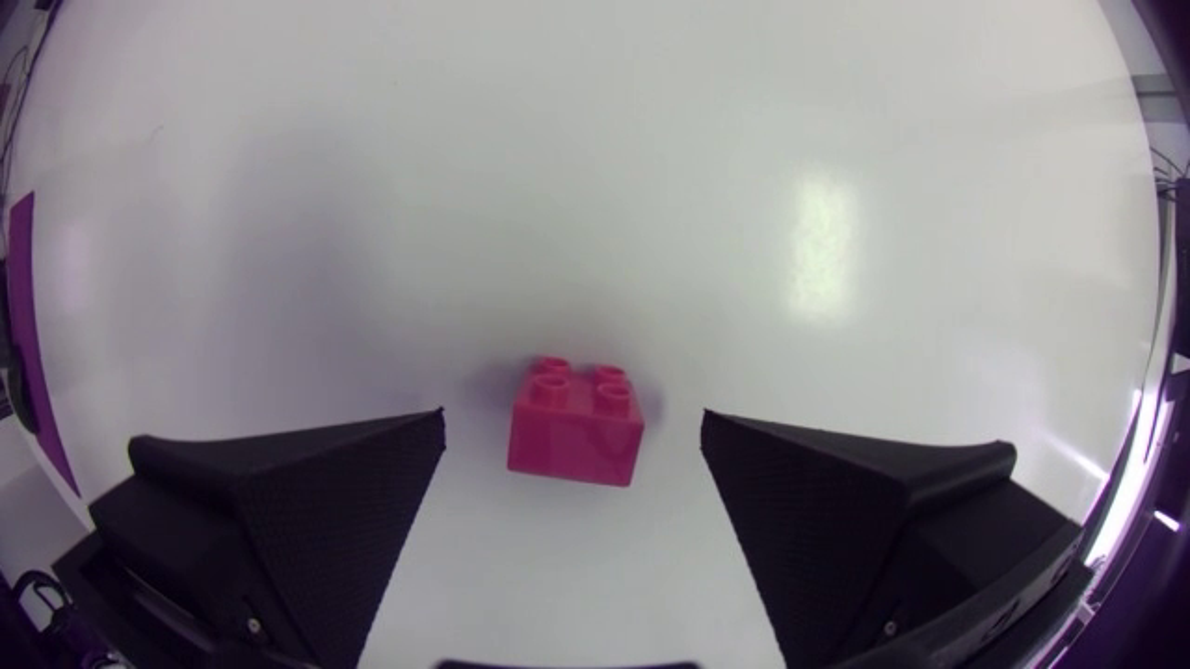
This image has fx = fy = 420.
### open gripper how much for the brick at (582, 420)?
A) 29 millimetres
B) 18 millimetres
A

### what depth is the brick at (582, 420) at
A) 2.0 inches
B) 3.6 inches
B

